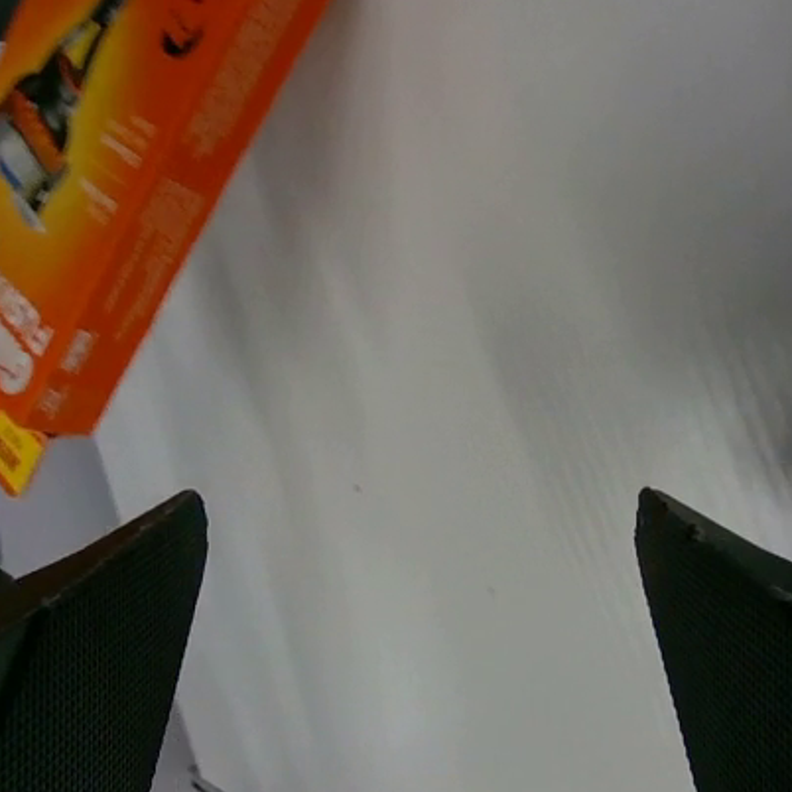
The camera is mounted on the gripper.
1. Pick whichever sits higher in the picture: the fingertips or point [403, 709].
the fingertips
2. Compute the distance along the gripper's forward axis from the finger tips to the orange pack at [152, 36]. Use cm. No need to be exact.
approx. 14 centimeters
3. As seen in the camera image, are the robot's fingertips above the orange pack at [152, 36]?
no
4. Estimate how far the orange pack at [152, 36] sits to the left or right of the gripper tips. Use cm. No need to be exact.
left 7 centimeters
